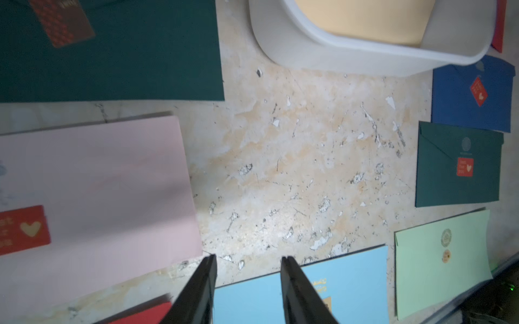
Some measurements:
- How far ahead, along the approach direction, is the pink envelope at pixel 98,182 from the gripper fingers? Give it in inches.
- 2.0 inches
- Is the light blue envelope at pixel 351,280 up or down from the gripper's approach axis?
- down
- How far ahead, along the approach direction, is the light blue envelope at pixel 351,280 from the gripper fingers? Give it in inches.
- 2.7 inches
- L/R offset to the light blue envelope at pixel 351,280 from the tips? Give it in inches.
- right 4.6 inches
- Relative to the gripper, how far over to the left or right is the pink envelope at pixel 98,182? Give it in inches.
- left 4.5 inches
